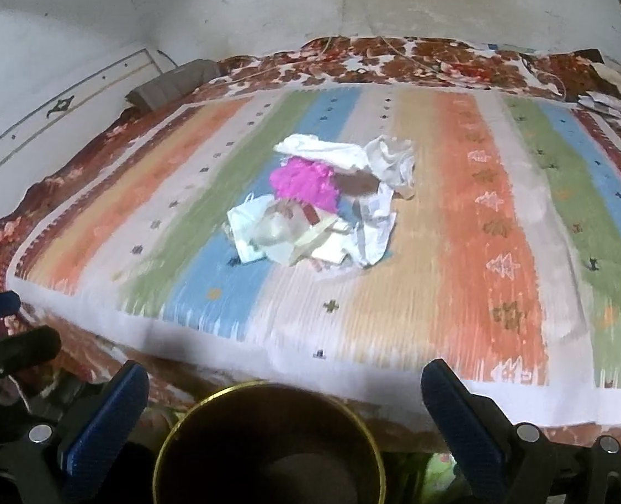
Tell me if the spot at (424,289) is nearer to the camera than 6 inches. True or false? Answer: false
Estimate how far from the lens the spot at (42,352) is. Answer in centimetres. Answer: It's roughly 12.2 centimetres from the lens.
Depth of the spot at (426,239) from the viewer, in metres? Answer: I'd say 0.407 metres.
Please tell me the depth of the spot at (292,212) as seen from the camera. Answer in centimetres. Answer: Roughly 38.9 centimetres from the viewpoint.
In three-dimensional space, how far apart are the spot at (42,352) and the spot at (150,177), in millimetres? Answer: The distance is about 657 millimetres.
